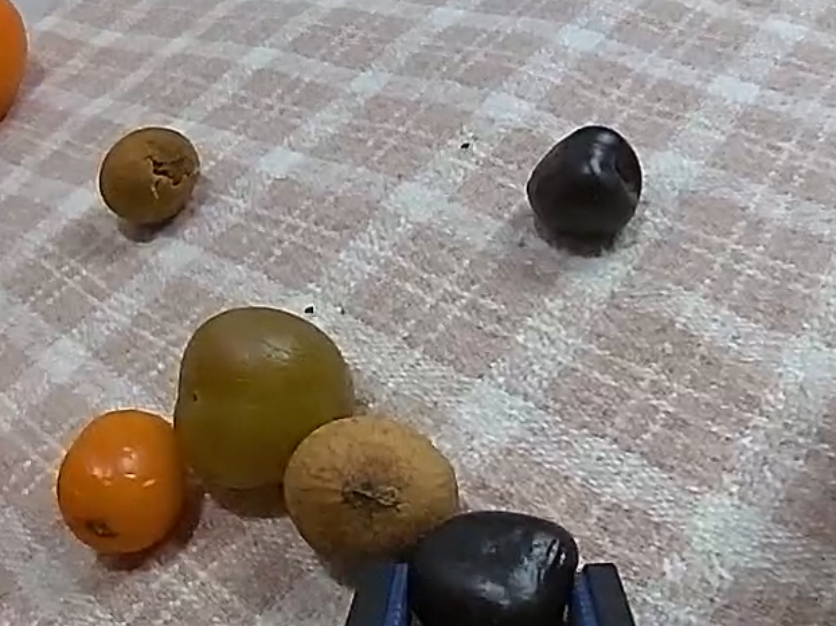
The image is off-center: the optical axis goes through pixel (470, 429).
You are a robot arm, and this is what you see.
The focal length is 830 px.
position of the brown kiwi wrt camera, x right, y down, z forward, units meters? Answer: (-0.017, 0.016, 0.123)
Using the camera axes x right, y down, z forward, what are the x, y, z coordinates of the small tangerine in meters? Answer: (-0.062, 0.017, 0.132)
